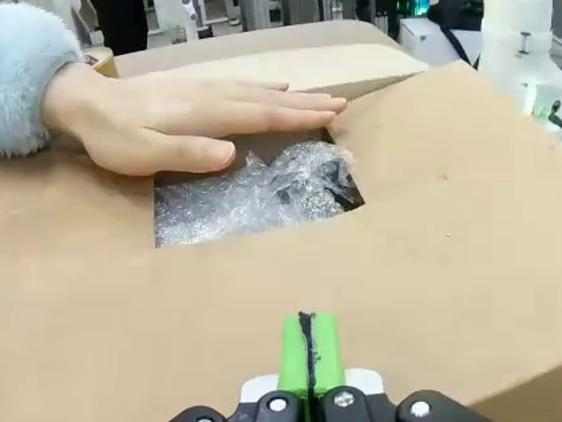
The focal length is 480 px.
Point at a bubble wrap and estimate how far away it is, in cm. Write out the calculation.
Pixel: (258, 197)
Opposite edges: (155, 211), (348, 174)
Size in the image = sqrt((348 - 155)^2 + (211 - 174)^2) = 197 px
Real size: about 10.1 cm
Distance from the camera = focal length * real size / size in the image = 480 * 10.1 / 197 = 24.6 cm
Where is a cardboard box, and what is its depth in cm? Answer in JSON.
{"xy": [494, 280], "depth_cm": 17.1}
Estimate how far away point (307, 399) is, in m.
0.112
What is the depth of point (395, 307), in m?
0.168
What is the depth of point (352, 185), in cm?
24.4
